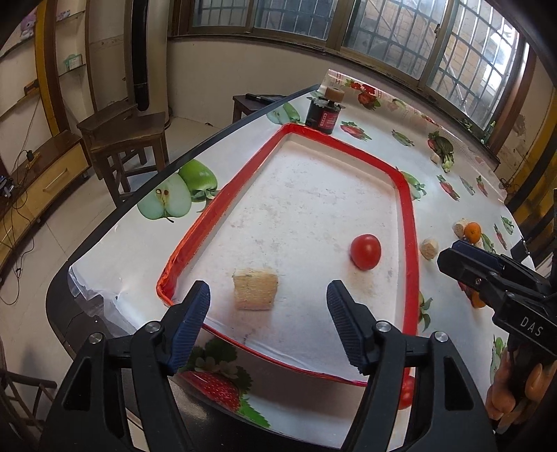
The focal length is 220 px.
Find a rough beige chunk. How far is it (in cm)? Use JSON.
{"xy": [254, 286], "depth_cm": 14.3}
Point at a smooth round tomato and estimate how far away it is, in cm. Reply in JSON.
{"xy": [366, 247], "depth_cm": 19.1}
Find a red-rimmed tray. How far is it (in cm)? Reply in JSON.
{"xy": [285, 223], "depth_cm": 21.6}
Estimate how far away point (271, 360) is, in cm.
11.2
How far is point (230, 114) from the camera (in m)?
1.589
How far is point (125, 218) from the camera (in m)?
0.166
